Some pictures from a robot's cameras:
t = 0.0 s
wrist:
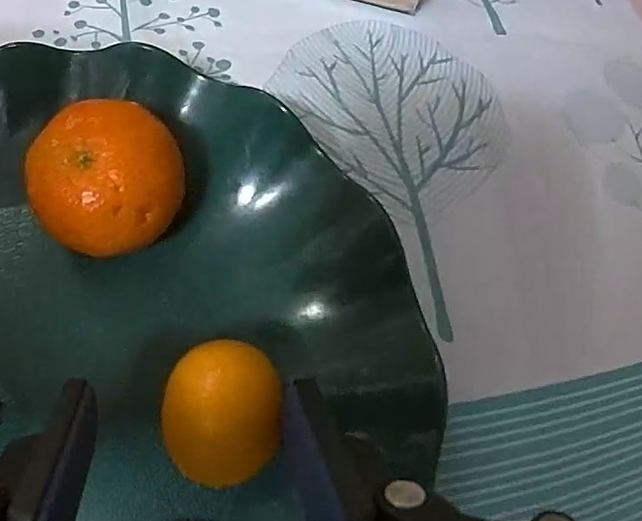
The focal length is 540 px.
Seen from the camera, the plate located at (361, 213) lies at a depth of fourteen centimetres.
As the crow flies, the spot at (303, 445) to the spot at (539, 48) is twenty centimetres.
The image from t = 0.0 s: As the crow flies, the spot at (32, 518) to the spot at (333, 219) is eleven centimetres.
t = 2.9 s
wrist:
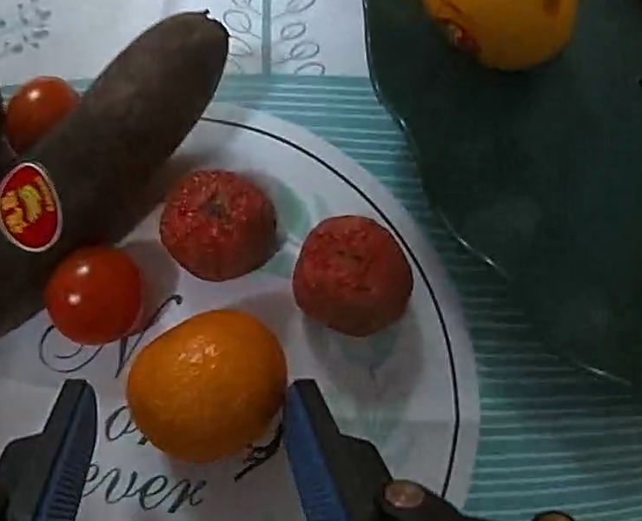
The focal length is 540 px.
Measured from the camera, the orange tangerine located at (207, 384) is eleven centimetres away.
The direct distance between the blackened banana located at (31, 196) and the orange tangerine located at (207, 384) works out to seven centimetres.
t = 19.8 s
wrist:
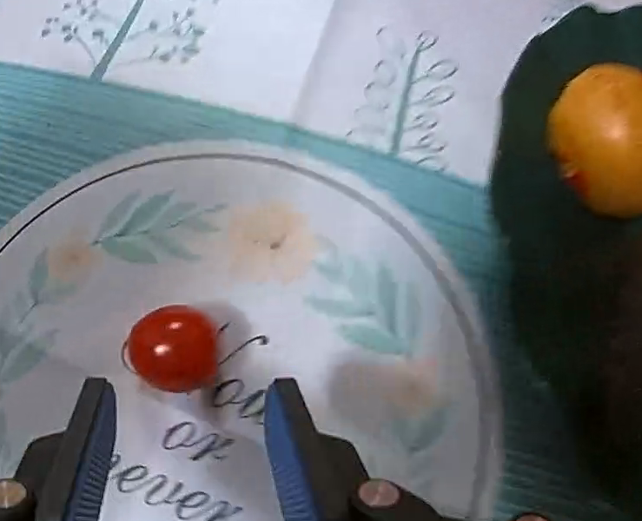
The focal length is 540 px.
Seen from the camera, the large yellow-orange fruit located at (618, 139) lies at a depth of fifteen centimetres.
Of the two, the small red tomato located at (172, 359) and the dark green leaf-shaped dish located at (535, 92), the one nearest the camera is the small red tomato.
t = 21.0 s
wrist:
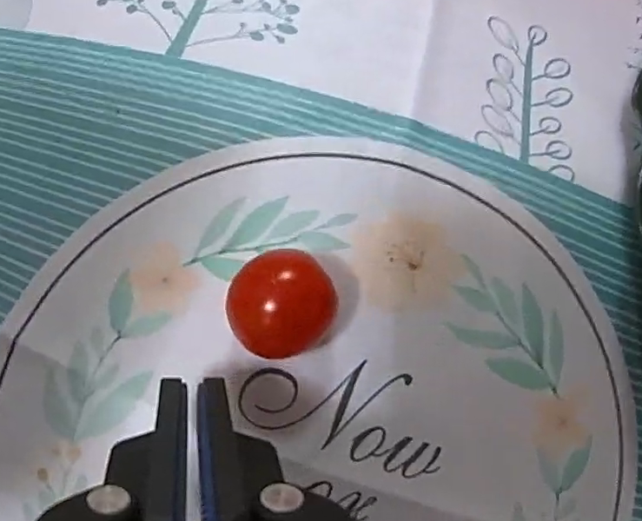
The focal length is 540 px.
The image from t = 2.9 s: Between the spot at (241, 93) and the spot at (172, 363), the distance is ten centimetres.
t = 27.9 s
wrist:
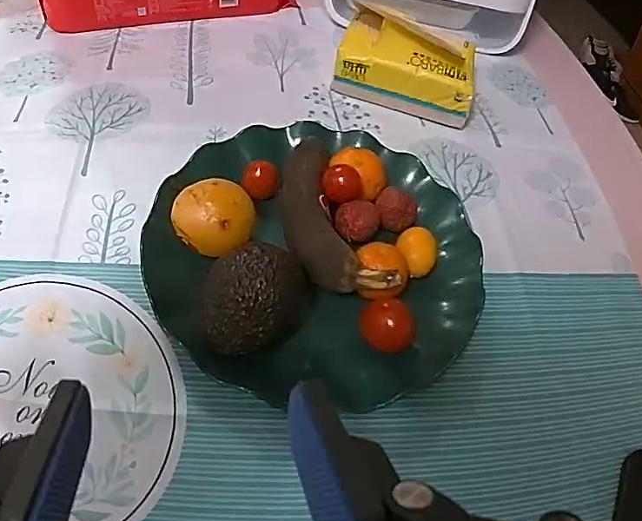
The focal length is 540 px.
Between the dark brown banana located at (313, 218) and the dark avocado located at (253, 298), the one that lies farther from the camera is the dark brown banana.
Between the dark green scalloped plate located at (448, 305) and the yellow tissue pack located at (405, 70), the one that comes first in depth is the dark green scalloped plate.
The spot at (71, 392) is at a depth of ten centimetres.
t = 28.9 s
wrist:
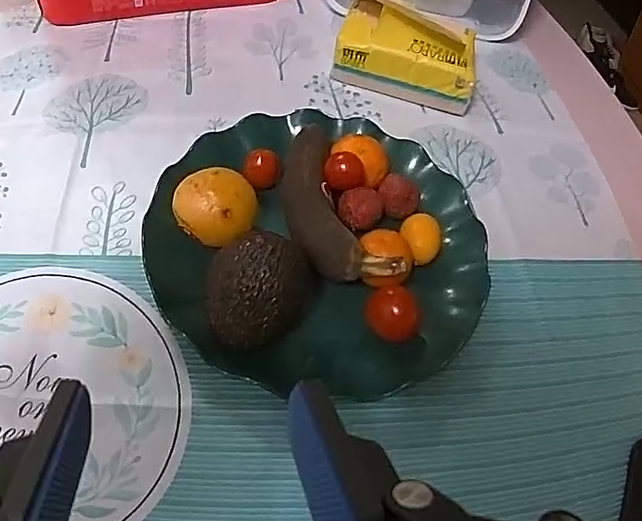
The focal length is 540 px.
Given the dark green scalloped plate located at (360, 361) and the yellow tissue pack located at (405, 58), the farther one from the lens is the yellow tissue pack.
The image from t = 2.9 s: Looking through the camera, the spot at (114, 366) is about fourteen centimetres away.
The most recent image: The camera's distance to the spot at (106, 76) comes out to forty-six centimetres.
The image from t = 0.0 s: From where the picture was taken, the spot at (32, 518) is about seven centimetres away.
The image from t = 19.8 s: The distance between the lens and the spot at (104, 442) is nine centimetres.
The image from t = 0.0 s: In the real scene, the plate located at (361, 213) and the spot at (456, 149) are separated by six centimetres, point to point.
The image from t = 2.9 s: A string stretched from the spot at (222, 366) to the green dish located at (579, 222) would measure twelve centimetres.
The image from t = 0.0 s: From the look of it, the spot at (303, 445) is ten centimetres from the camera.
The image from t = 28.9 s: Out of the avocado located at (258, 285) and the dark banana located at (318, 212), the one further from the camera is the dark banana.
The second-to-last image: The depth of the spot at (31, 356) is thirty centimetres.
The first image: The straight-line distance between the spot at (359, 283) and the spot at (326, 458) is six centimetres.
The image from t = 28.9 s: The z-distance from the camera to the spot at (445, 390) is thirty-three centimetres.
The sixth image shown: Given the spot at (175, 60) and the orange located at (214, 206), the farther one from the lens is the spot at (175, 60).
